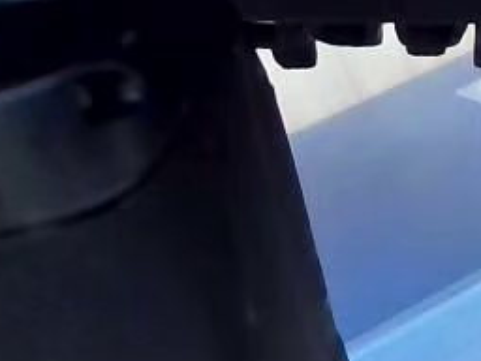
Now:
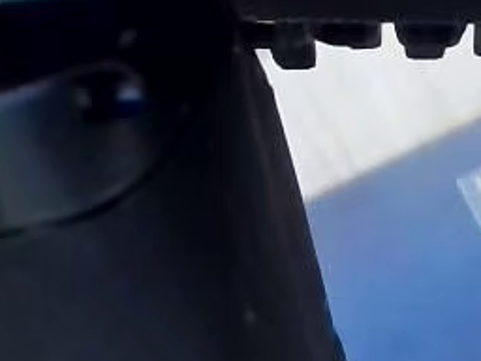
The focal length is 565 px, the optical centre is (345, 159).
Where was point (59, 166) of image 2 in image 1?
on the gripper
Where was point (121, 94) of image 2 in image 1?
on the gripper
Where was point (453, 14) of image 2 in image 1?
on the gripper
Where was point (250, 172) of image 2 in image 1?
on the gripper
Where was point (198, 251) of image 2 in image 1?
on the gripper
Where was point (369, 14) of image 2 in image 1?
on the gripper
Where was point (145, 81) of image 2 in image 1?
on the gripper
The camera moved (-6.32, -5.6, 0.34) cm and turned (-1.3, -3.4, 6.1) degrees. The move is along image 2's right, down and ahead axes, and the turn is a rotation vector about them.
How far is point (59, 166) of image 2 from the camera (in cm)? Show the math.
In image 1: it moves with the camera, so can't triangulate
Depth by eye ≈ 4.7 cm
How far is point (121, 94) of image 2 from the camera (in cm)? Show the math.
In image 1: it moves with the camera, so can't triangulate
Depth by eye ≈ 4.6 cm
